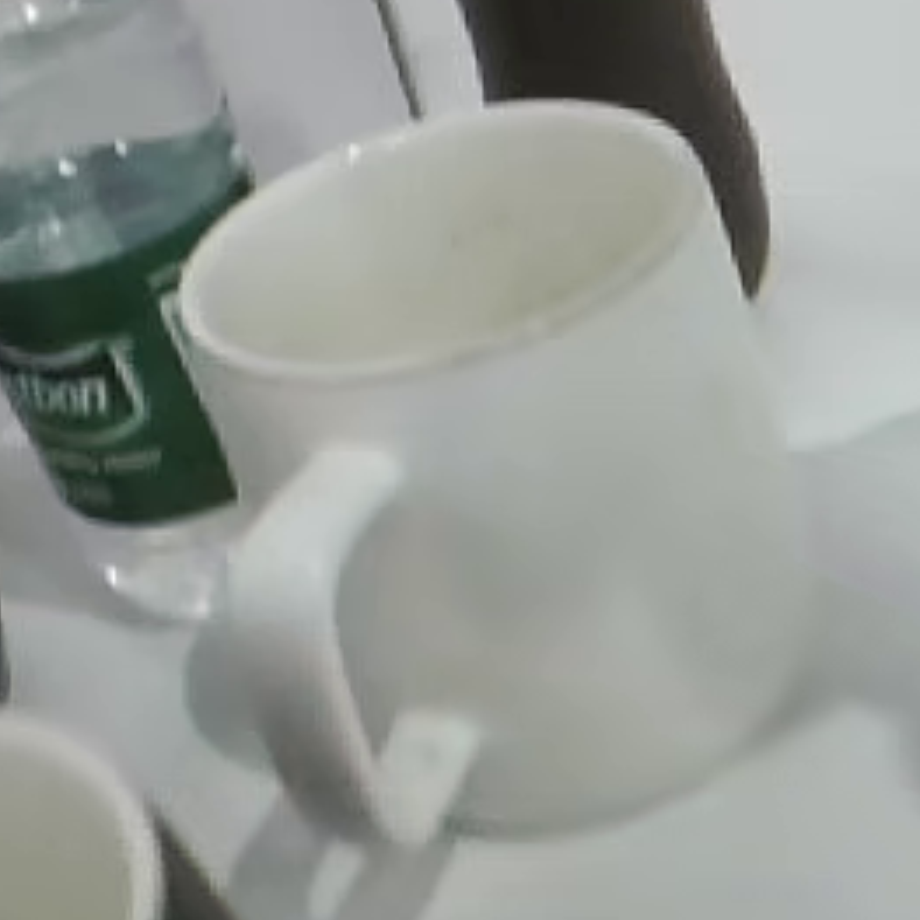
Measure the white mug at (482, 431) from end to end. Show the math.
Physical span ≈ 12.1 cm
Endpoints: (407, 131), (580, 823)
Apparent span = √((580 − 407)² + (823 − 131)²) = 713 px
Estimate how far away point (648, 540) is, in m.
0.252
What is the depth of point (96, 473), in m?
0.319
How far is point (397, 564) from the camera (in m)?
0.242
